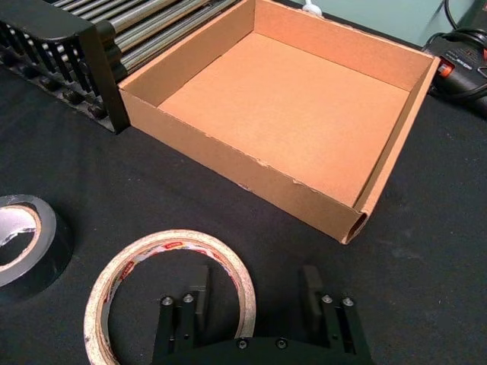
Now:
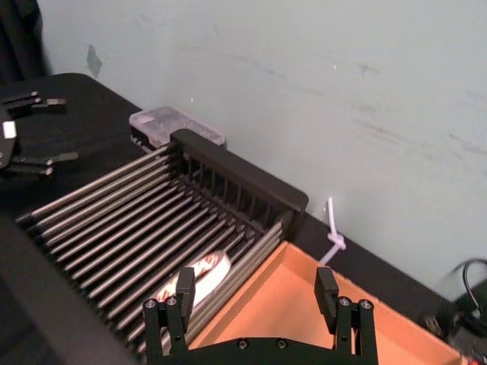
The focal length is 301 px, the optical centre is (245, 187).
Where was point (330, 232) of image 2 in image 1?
[305, 4]
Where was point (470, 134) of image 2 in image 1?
out of view
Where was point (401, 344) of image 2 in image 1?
[377, 74]
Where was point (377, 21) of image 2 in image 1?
out of view
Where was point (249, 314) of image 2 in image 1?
[221, 64]
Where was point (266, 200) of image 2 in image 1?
out of view
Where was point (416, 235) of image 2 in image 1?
out of view
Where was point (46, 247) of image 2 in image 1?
out of view
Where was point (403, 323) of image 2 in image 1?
[378, 43]
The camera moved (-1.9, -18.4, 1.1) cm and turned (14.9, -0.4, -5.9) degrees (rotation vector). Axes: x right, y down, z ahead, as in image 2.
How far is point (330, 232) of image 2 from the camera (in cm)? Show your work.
In image 1: (305, 4)
Lens distortion: small
With the camera's turn undone = (305, 4) rotated by (-14.9, 0.4, 5.9) degrees = (313, 104)
Parallax in y = 104 - 232 = -128 px
Pixels from centre = 104 - 187 = -83 px
Depth = (focal length · move down - pixels from centre · move ahead) / parallax = (301 · (-18.4) - (-83) · 1.1) / (-128) = (-5538.4 - (-91.3)) / (-128) = -5447.1 / (-128) = 42.6 cm
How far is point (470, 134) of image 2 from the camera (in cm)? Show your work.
In image 1: out of view, so can't triangulate
Estimated depth ≈ 28.6 cm
